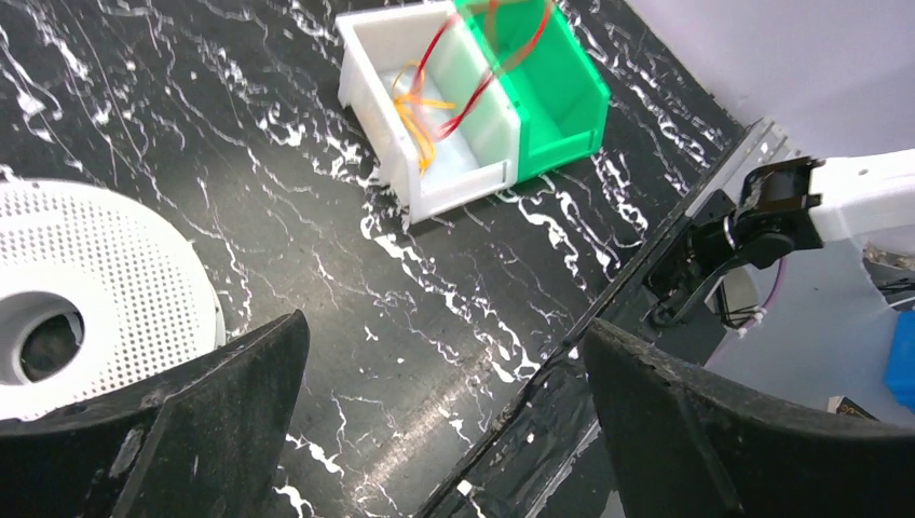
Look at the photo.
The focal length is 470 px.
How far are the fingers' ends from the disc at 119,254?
25.6 centimetres.
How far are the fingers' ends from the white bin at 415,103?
38.6 centimetres.
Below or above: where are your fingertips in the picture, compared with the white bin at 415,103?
Below.
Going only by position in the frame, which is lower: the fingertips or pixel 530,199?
The fingertips.
